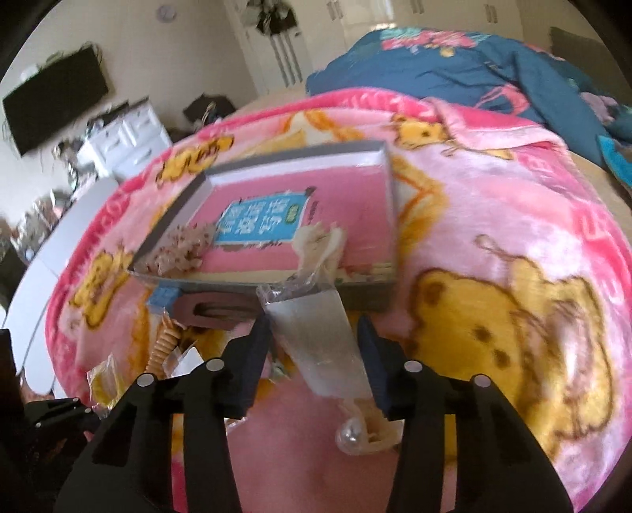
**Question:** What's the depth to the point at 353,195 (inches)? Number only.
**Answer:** 10.9

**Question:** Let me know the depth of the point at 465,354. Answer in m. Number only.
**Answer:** 0.132

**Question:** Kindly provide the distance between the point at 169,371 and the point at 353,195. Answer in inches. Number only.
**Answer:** 10.4

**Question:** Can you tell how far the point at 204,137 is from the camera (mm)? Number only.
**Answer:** 605

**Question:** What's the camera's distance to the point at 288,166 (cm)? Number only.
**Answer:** 34.6

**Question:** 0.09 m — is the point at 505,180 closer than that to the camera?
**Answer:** no

